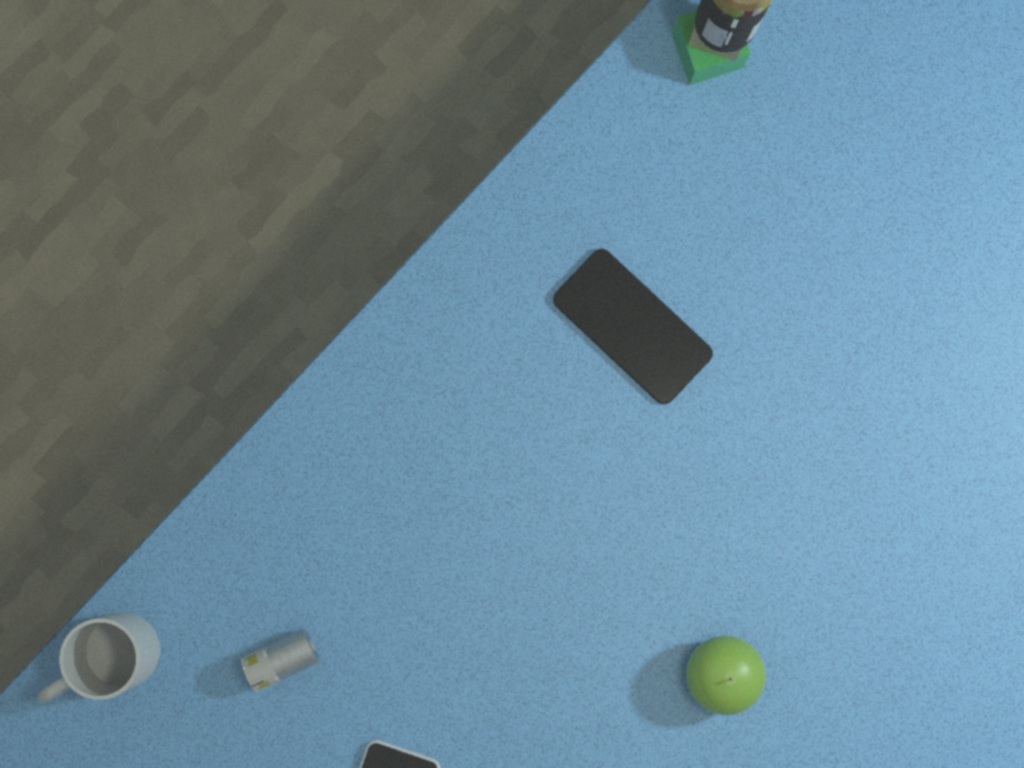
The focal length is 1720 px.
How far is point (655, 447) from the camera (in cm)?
153.5
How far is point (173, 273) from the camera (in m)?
2.205
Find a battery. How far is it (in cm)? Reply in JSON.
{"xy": [280, 660], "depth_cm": 149.0}
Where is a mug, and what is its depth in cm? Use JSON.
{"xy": [106, 657], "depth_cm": 151.9}
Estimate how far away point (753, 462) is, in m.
1.534
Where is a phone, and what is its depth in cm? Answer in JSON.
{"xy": [632, 326], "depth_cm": 153.4}
